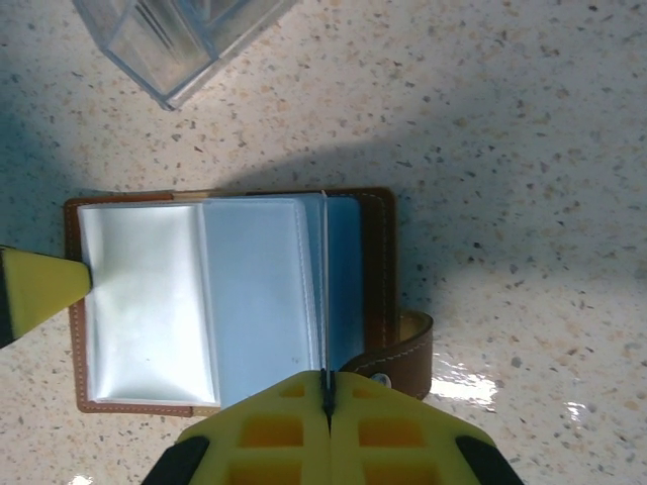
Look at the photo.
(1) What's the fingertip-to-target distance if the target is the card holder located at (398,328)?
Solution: 5.9 cm
